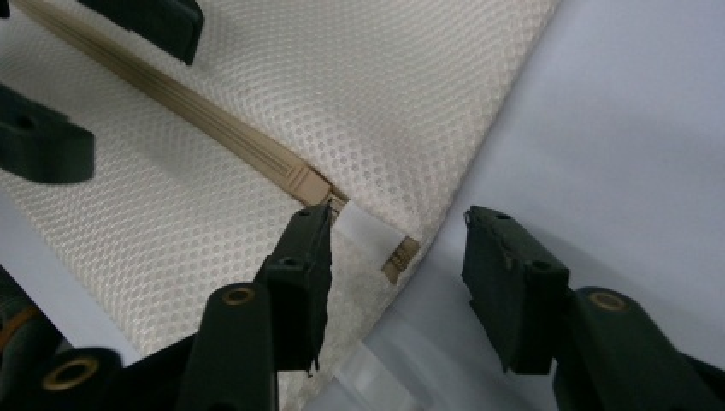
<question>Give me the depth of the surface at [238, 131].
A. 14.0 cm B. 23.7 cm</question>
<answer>A</answer>
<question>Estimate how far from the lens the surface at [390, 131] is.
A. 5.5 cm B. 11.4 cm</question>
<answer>B</answer>
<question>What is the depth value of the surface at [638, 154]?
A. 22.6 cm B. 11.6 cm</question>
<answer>B</answer>
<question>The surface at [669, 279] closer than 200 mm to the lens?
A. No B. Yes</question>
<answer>B</answer>
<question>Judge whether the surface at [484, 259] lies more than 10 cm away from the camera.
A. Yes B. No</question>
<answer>B</answer>
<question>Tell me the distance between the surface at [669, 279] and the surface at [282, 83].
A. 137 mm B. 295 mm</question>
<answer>A</answer>
